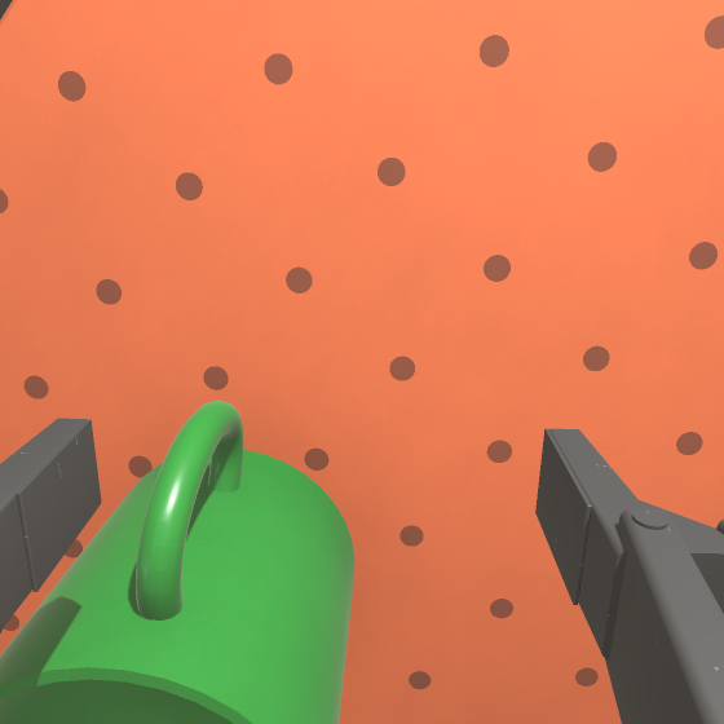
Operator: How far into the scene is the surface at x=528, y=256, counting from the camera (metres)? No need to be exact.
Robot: approx. 0.22 metres
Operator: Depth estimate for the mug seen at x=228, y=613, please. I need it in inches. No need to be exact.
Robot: approx. 6 inches
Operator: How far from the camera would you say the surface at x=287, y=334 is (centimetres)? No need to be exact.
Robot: approx. 23 centimetres
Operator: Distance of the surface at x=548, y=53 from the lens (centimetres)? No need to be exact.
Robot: approx. 20 centimetres
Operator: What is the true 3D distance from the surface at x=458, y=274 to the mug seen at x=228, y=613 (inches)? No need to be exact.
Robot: approx. 5 inches
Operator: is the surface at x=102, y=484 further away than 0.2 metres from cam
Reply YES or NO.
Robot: YES
